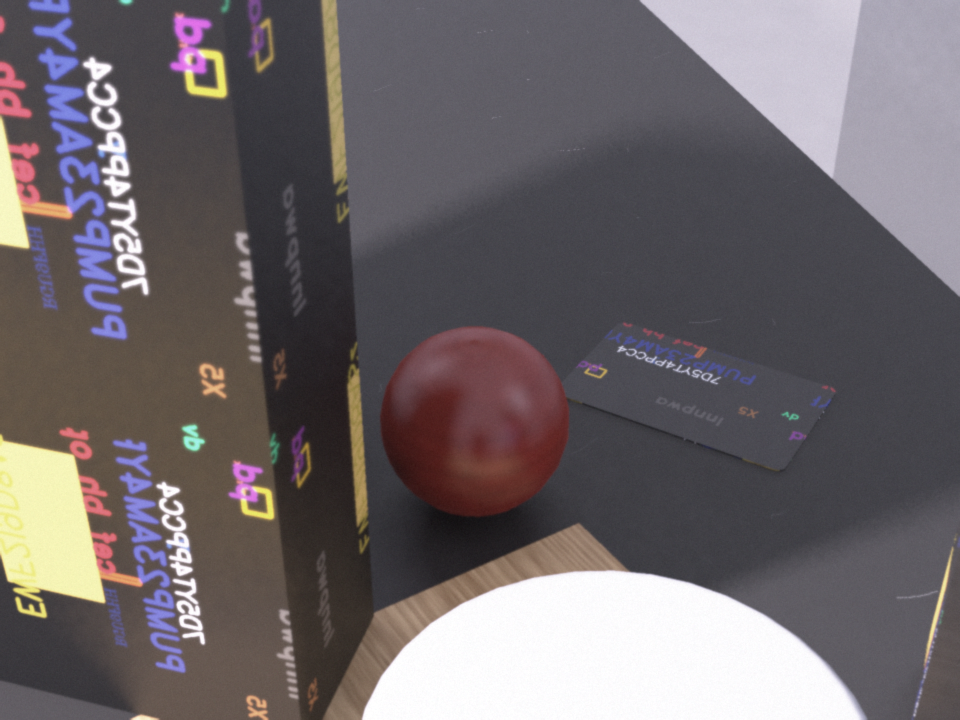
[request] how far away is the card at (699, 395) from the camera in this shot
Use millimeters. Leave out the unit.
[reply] 489
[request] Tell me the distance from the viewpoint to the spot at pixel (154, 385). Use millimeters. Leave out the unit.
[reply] 301
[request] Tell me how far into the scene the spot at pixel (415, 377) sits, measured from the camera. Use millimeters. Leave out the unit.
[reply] 410
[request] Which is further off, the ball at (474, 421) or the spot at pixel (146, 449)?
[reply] ball at (474, 421)
